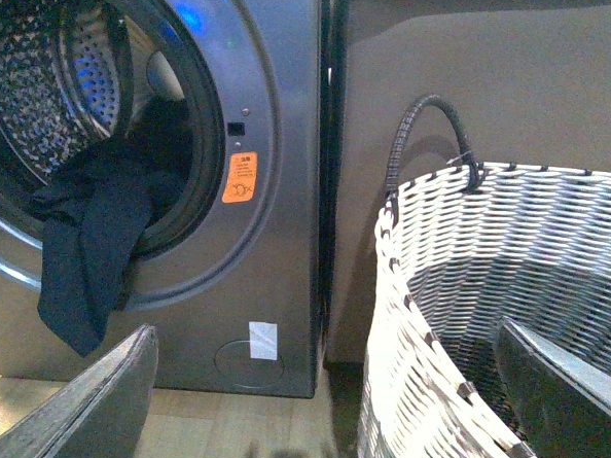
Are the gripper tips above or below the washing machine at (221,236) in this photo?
below
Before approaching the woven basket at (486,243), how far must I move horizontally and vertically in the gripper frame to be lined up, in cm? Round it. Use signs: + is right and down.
[22, 16]
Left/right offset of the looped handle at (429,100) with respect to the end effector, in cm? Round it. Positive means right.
12
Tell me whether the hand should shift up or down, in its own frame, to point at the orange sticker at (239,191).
down
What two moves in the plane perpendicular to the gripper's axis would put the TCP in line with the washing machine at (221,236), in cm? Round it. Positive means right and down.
[-8, 16]
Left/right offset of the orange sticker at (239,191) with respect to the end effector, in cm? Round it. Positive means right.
-5
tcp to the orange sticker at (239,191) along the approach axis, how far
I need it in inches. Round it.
13
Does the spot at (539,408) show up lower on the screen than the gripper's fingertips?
yes
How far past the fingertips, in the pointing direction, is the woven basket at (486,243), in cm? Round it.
32
